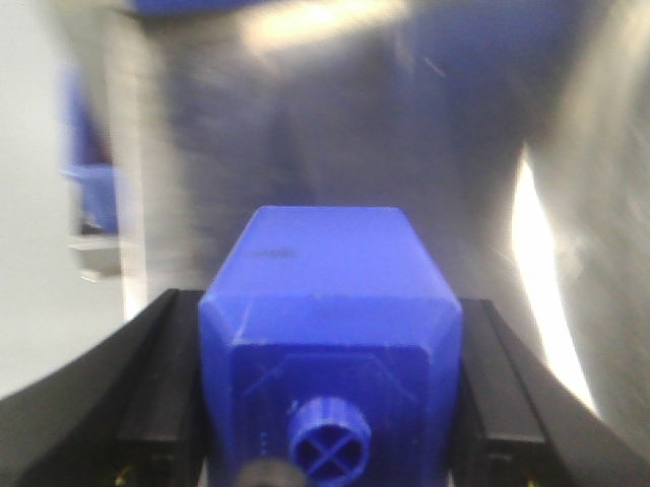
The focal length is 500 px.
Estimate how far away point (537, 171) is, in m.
0.38
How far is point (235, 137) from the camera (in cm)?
36.9
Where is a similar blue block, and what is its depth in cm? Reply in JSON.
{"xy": [330, 314], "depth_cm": 8.2}
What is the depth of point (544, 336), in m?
0.30
